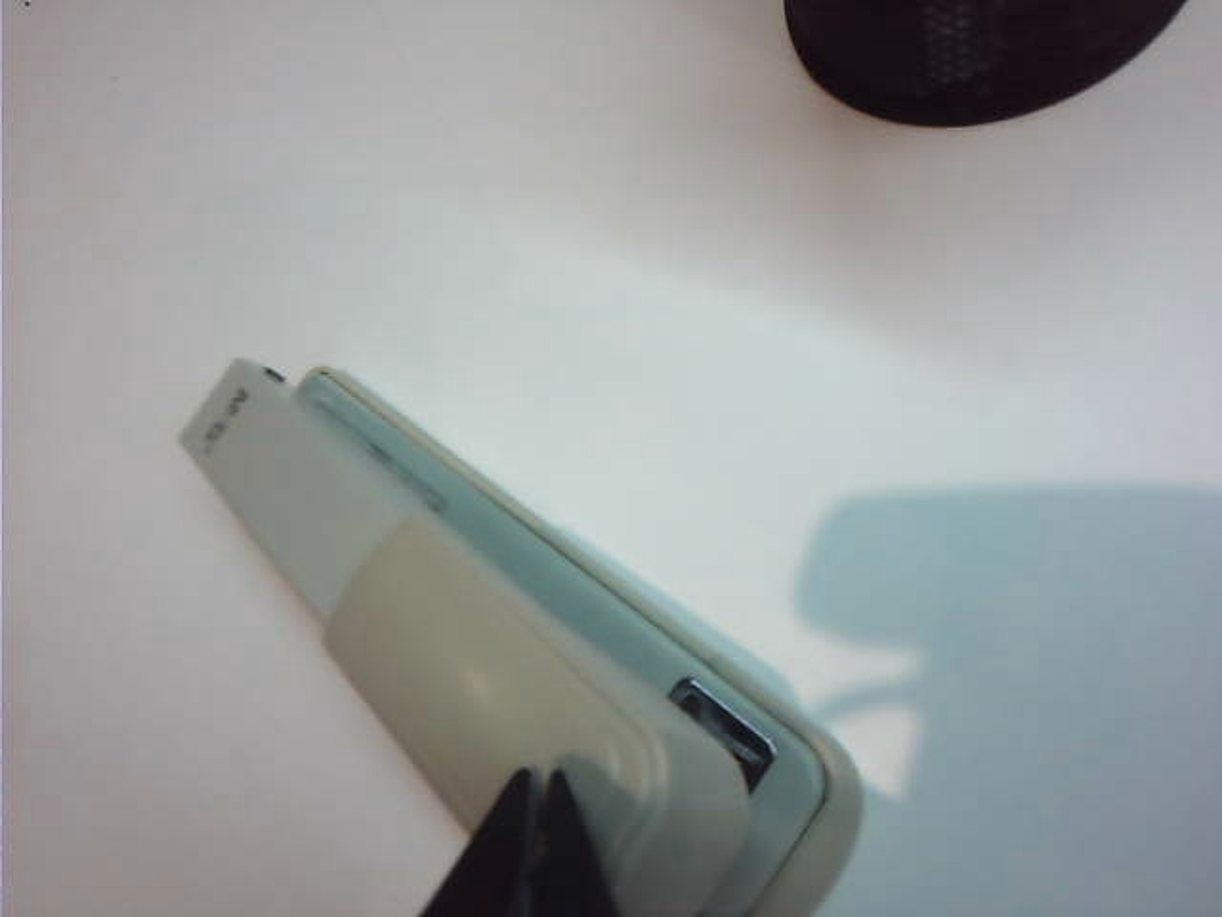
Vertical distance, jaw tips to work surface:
6.7 centimeters
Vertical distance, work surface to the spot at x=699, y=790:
5.0 centimeters
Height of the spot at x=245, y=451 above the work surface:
3.7 centimeters
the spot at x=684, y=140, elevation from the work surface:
0.0 centimeters
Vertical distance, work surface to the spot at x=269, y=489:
4.0 centimeters
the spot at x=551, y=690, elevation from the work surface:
5.5 centimeters
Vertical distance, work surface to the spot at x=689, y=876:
4.8 centimeters
